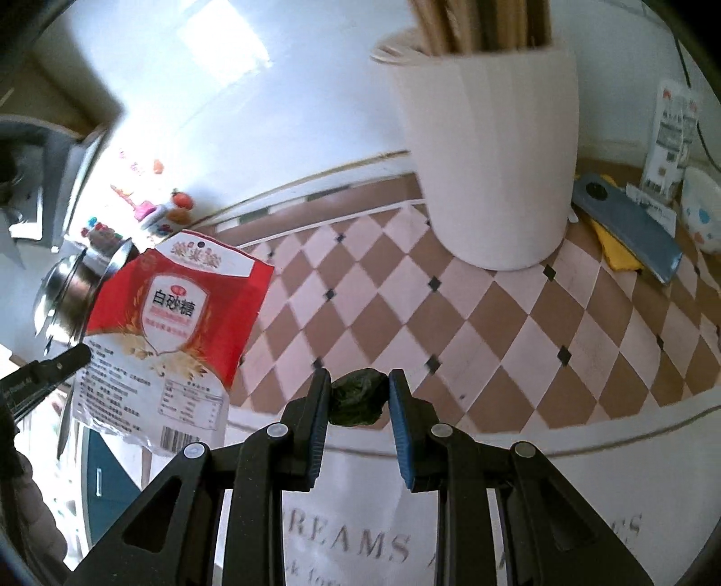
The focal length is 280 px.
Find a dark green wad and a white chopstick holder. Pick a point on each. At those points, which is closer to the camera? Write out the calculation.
Dark green wad: pixel (359, 397), depth ≈ 11.3 cm
White chopstick holder: pixel (490, 153), depth ≈ 14.0 cm
Depths: 11.3 < 14.0
Answer: dark green wad
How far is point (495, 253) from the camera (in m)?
0.224
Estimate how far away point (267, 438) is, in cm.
7.2
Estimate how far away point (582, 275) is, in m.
0.201
